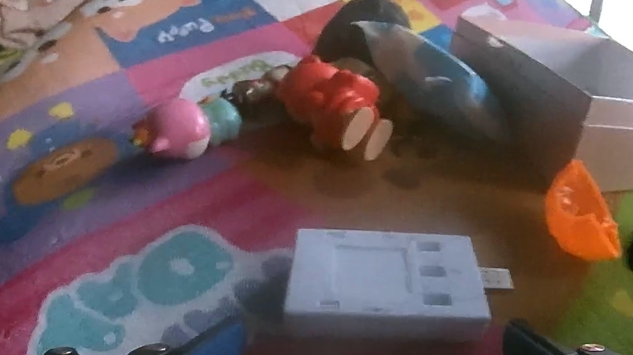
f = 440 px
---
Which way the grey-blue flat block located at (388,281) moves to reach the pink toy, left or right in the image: left.
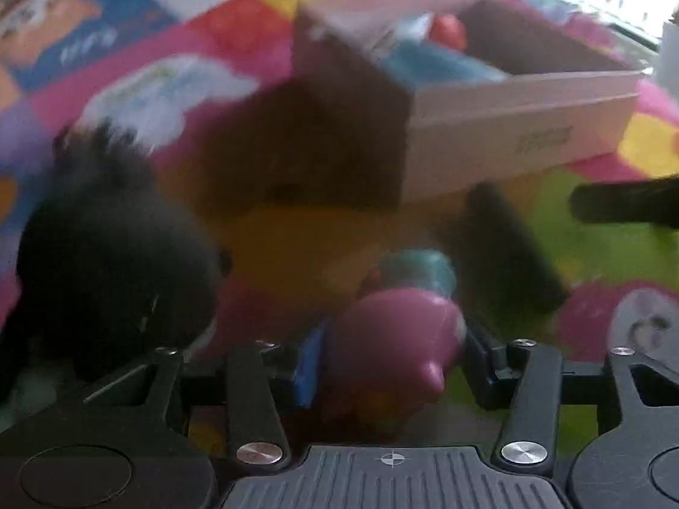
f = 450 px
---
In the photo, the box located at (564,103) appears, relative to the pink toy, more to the right.
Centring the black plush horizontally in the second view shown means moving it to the right.
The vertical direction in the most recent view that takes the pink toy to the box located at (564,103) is up.
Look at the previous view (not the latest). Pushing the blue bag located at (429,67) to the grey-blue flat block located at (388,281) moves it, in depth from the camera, closer
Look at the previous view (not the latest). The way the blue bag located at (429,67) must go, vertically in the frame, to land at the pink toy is down.
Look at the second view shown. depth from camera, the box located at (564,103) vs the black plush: farther
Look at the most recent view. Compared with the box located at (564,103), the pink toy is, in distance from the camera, closer.
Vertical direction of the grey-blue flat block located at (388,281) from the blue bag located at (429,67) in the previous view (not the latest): down
